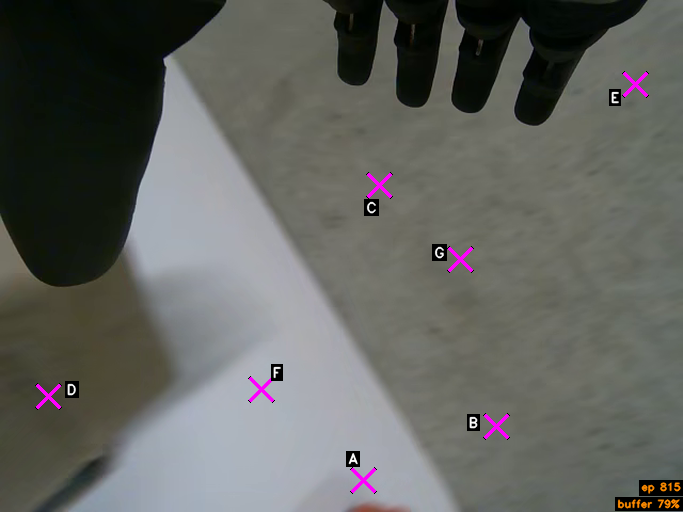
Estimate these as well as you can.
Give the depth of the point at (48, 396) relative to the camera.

Approximately 205 mm

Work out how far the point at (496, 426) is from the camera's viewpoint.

Approximately 559 mm

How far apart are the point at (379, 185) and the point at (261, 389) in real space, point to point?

Approximately 317 mm

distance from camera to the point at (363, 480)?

Approximately 407 mm

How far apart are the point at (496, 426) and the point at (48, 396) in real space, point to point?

Approximately 527 mm

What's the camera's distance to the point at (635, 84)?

Approximately 472 mm

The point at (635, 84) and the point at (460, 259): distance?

Approximately 278 mm

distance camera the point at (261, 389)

Approximately 351 mm

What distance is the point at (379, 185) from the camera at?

Approximately 562 mm

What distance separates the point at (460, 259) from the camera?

Approximately 546 mm

